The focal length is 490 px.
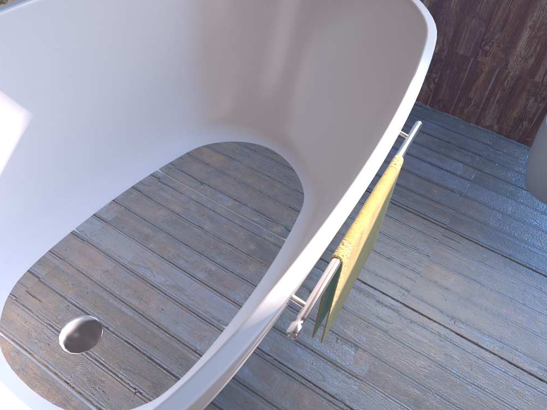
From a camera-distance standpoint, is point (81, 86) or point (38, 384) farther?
point (81, 86)

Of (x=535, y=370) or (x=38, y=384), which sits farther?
(x=535, y=370)

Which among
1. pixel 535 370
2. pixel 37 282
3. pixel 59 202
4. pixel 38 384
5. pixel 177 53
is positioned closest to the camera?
pixel 38 384

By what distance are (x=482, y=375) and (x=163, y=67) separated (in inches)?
59.5

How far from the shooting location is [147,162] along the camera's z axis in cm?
190

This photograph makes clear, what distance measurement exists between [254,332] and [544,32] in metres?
1.74

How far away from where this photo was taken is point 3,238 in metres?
1.54

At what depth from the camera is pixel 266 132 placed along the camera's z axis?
6.76ft

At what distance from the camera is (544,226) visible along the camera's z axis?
183 centimetres

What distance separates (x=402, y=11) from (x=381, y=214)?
2.50ft

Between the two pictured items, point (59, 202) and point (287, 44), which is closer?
point (59, 202)

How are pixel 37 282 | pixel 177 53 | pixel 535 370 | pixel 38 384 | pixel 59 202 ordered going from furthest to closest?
pixel 177 53 → pixel 59 202 → pixel 37 282 → pixel 535 370 → pixel 38 384

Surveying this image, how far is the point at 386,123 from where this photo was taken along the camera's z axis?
129 centimetres

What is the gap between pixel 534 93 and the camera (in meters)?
2.00

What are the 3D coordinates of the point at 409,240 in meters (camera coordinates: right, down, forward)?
(0.49, 0.13, 1.74)

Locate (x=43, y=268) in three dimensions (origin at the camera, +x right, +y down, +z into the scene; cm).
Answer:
(-74, 21, 158)

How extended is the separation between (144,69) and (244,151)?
19.6 inches

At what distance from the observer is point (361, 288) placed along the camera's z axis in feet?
5.24

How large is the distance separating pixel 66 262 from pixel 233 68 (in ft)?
3.26

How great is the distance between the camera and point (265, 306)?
2.58 feet

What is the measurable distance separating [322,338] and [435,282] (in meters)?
0.59

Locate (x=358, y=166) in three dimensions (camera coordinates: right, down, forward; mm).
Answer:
(257, -115, 1471)

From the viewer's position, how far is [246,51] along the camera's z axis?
1981mm
